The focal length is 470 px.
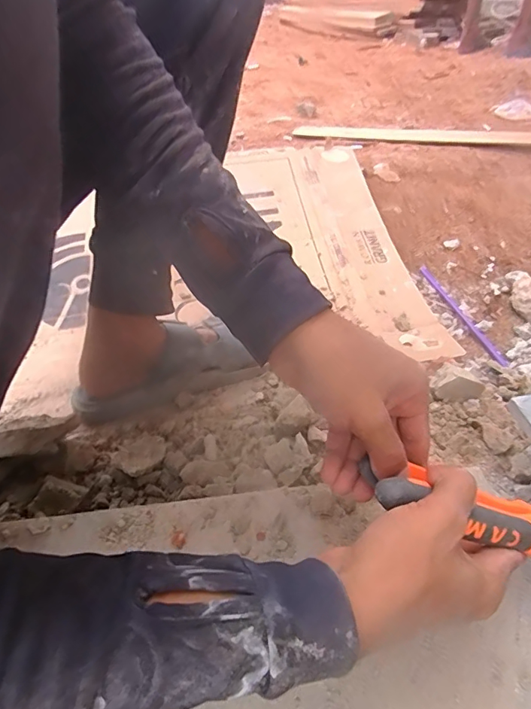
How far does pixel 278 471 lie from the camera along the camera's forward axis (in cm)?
40.6

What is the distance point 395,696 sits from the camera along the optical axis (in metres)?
0.264

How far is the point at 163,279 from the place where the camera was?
490 millimetres

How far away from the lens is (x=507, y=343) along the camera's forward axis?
2.107 ft

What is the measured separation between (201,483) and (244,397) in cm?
14.4

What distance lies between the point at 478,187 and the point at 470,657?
35.04 inches

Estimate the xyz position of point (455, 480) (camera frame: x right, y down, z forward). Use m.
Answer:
(0.098, 0.066, 0.239)

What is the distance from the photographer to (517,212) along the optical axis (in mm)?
894

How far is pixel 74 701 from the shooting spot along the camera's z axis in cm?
16.2

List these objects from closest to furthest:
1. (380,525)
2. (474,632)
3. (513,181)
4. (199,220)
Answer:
(380,525), (199,220), (474,632), (513,181)

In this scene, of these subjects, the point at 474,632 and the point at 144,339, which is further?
the point at 144,339

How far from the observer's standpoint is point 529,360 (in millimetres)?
602

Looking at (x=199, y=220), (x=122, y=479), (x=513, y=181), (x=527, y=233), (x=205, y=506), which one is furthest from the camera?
(x=513, y=181)

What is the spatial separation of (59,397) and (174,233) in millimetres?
399

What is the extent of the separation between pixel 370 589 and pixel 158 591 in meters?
0.091

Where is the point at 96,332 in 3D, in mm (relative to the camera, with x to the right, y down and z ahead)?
(-186, -23, 524)

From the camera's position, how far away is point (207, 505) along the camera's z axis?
0.381 metres

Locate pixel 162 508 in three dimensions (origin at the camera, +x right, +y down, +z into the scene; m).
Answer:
(-0.086, 0.128, 0.383)

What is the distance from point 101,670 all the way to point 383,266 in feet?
2.256

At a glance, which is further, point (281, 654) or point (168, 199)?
point (168, 199)

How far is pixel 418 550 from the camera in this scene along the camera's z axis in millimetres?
211

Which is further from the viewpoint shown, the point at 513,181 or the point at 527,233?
the point at 513,181

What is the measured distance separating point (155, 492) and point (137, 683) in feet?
0.934
